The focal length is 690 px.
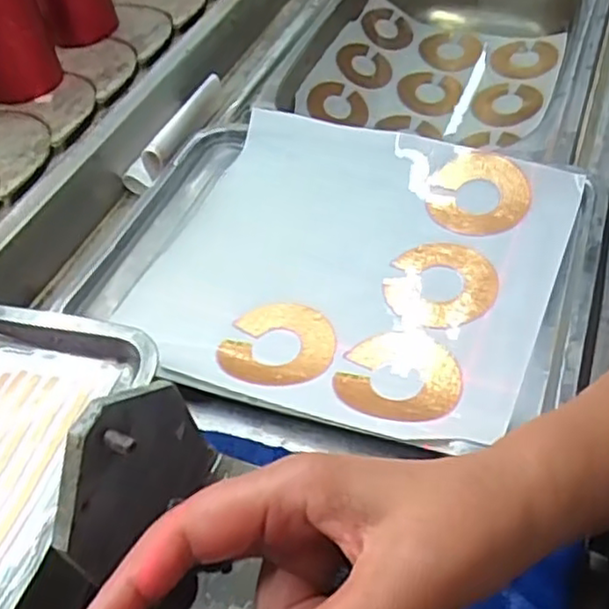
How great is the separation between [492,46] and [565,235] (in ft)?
1.219

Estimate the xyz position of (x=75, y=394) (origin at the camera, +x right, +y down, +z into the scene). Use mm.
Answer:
(-144, 56, 445)

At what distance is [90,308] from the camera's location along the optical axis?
1.790ft

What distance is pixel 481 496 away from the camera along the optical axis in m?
0.224

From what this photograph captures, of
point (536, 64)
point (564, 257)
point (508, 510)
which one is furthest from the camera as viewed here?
point (536, 64)

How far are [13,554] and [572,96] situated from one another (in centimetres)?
58.4

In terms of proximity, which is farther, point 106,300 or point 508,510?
point 106,300

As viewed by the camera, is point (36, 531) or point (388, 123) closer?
point (36, 531)

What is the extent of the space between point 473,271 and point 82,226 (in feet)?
1.223

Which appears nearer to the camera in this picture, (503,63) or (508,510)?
(508,510)

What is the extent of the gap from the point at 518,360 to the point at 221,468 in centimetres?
20.5

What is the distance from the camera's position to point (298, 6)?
948 mm

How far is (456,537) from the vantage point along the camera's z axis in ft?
0.676

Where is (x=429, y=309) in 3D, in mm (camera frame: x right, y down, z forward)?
(92, 4, 501)

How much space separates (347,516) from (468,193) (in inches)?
15.85

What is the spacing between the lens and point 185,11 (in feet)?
2.697

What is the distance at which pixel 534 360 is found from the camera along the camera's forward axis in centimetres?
45.4

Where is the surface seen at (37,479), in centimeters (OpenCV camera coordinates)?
(-15.3, 10.0, 40.9)

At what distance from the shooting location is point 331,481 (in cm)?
22.5

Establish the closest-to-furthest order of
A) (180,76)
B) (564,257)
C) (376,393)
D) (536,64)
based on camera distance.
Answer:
(376,393)
(564,257)
(180,76)
(536,64)

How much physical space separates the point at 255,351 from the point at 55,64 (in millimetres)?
476

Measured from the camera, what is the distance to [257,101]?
726 mm

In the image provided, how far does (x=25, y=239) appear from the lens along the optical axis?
0.593 meters
